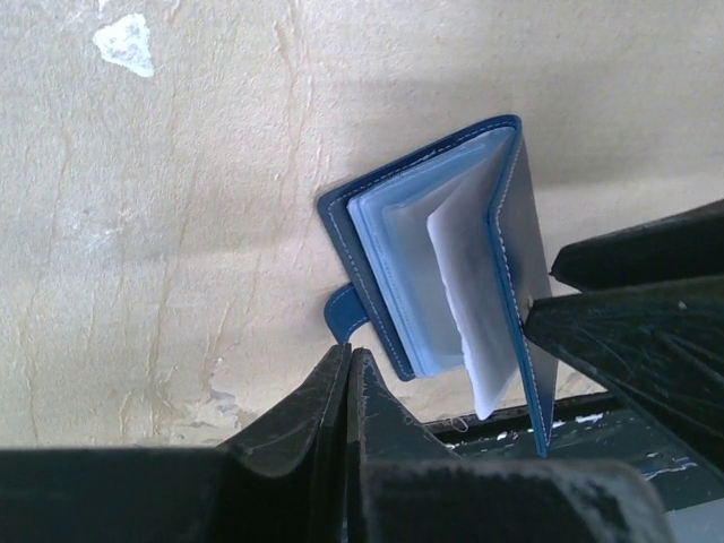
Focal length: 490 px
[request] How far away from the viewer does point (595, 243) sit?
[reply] 15.4 cm from the camera.
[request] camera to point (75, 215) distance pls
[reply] Looks like 16.9 cm.
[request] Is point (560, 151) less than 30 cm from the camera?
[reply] yes
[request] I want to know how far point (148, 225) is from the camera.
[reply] Somewhere near 17.7 cm.
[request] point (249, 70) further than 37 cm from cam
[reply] no
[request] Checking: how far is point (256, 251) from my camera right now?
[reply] The camera is 19.0 cm from point (256, 251).
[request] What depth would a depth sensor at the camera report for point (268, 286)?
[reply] Depth: 19.9 cm.
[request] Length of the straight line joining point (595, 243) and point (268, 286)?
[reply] Estimated: 12.3 cm.
